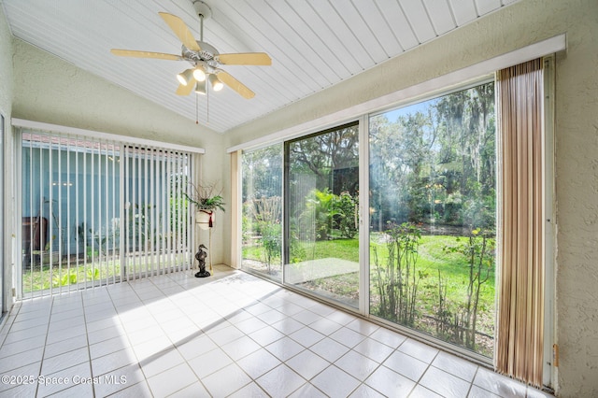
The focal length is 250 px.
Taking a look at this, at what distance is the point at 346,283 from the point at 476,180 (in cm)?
178

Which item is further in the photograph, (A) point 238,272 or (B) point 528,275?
(A) point 238,272

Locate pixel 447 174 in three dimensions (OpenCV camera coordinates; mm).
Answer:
(1295, -217, 2143)

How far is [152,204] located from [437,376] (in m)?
4.37

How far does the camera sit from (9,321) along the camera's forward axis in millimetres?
2574

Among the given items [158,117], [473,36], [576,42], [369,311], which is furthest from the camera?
[158,117]

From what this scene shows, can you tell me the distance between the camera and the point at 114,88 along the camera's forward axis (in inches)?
147

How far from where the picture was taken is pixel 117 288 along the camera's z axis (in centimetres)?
363

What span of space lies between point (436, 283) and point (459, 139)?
129 centimetres

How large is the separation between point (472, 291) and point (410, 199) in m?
0.91

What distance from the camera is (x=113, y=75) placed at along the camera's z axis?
348cm

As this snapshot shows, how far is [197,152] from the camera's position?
4.57 metres

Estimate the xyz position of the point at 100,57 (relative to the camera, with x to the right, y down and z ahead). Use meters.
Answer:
(-2.52, -1.80, 3.11)

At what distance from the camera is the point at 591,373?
4.96ft

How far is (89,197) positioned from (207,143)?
6.78 feet

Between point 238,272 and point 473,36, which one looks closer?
point 473,36

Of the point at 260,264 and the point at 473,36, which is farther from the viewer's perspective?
the point at 260,264

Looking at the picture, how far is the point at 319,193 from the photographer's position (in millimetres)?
3258

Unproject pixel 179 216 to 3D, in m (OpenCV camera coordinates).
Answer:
(-2.14, 0.31, 4.41)

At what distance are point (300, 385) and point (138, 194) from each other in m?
3.75

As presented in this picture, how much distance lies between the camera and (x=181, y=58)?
2045 mm

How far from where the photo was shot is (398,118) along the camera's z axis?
249 cm

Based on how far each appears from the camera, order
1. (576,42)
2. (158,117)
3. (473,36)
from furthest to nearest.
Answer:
(158,117), (473,36), (576,42)
